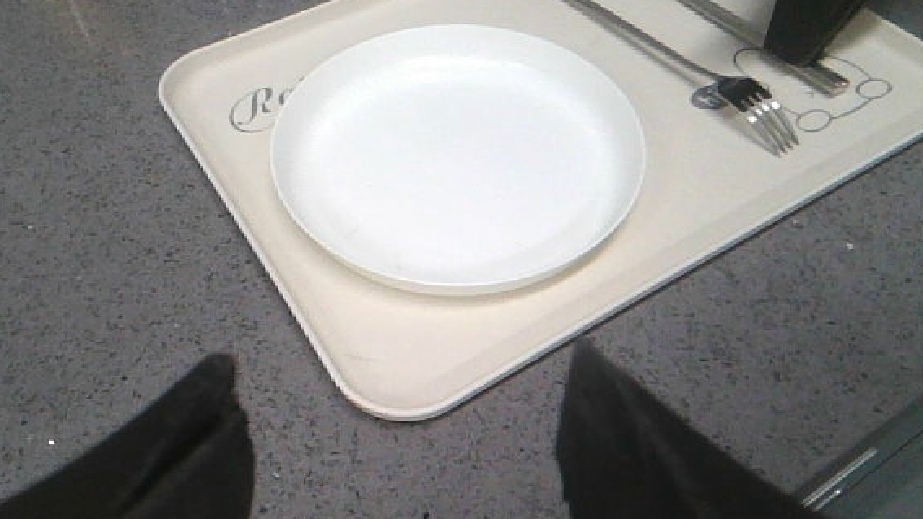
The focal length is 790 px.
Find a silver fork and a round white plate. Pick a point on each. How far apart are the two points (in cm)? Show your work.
Silver fork: at (753, 98), depth ≈ 41.9 cm
Round white plate: at (460, 160), depth ≈ 40.4 cm
Gap across the image ≈ 15.7 cm
Depth gap = 41.9 - 40.4 = 1.5 cm
Distance = √(gap across the image² + depth gap²) = √(15.7² + 1.5²) = 15.8 cm
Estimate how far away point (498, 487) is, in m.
0.296
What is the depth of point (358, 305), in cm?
35.0
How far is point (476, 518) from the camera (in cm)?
28.9
